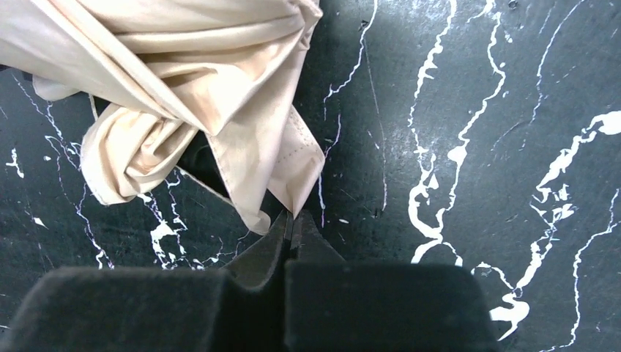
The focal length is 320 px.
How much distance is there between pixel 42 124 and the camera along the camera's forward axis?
0.493ft

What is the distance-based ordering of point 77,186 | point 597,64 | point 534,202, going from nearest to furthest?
point 597,64 < point 534,202 < point 77,186

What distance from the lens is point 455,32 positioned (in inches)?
4.48

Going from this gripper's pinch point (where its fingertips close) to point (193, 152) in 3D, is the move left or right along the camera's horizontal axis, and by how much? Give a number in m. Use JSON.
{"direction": "left", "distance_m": 0.046}

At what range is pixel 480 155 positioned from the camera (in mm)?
130

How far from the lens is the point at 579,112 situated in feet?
0.390

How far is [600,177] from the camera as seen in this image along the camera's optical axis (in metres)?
0.127

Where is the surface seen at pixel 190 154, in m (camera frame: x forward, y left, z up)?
(0.145, 0.055, 0.011)

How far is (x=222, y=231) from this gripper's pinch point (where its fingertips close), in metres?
0.040

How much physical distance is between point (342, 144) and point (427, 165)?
0.122 feet

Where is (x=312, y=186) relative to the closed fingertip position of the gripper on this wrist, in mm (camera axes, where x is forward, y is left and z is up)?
(-13, -8, 14)

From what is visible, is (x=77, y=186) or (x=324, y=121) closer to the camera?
(x=324, y=121)

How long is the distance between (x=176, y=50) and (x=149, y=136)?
0.035 meters

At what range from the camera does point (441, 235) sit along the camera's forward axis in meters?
0.147

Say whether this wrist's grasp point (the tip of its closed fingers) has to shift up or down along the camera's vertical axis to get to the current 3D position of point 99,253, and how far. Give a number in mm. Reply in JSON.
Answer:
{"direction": "down", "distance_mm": 24}

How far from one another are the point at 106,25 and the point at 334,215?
0.361 ft

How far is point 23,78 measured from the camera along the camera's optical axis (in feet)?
0.466

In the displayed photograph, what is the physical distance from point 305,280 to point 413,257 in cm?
13.4

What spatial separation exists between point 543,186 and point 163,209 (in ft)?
0.575

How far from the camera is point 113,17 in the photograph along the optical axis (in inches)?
2.84

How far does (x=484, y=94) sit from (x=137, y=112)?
0.406ft

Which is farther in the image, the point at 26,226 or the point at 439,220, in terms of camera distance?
the point at 26,226

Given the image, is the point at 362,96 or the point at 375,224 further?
the point at 375,224

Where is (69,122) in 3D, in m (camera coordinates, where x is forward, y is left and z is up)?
(0.148, 0.114, 0.027)

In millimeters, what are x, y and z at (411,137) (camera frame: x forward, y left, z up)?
(131, -41, 17)

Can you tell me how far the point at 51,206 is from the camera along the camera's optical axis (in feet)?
0.557

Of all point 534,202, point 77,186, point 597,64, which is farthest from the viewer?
point 77,186
